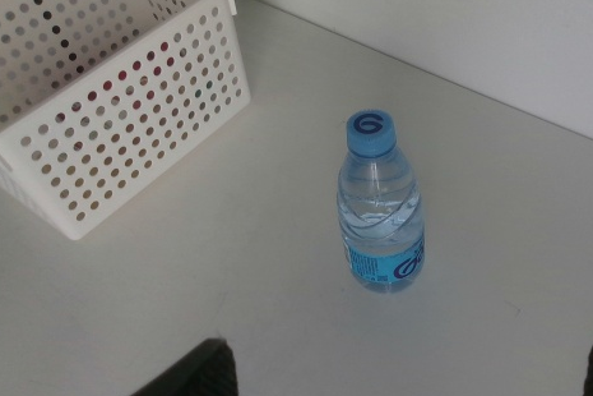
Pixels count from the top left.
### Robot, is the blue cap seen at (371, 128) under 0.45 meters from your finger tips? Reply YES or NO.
YES.

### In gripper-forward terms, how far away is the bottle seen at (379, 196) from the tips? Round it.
It's 11 inches.

